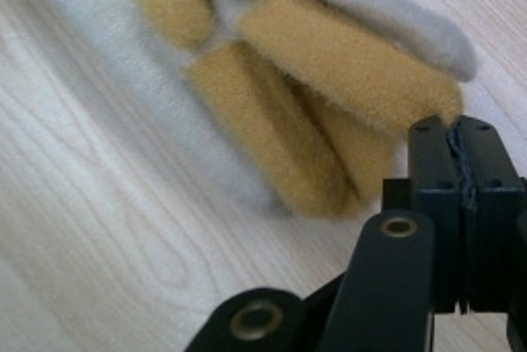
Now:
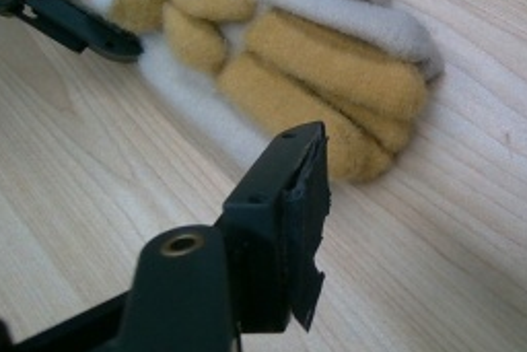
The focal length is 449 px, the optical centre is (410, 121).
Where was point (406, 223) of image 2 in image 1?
hidden
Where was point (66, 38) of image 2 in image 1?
moved
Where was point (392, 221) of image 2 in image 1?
hidden
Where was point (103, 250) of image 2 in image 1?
[54, 233]
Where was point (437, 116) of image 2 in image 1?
hidden
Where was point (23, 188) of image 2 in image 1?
out of view
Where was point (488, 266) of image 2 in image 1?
hidden
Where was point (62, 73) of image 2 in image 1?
out of view
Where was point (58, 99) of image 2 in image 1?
out of view
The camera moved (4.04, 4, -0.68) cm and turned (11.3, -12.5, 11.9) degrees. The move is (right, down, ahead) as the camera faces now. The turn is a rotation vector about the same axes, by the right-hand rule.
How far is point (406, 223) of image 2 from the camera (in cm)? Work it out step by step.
In image 1: hidden, so can't triangulate
Depth by eye ≈ 15.4 cm
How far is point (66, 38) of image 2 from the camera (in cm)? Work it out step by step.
In image 1: it moved, so can't triangulate
Depth by eye ≈ 17.4 cm
